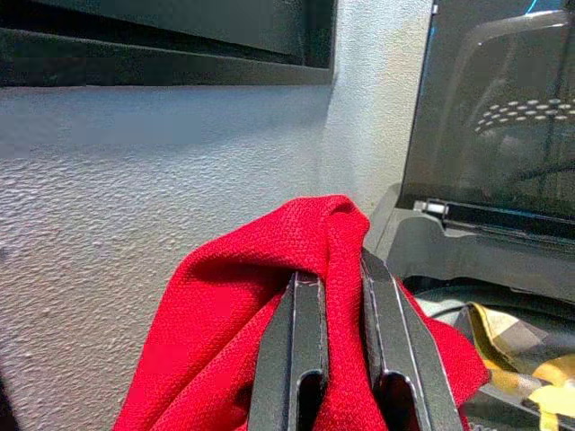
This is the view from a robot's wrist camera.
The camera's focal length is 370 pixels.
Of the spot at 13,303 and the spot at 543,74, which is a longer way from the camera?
the spot at 543,74
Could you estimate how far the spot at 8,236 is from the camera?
~7.8 inches
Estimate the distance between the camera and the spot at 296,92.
~21.5 inches
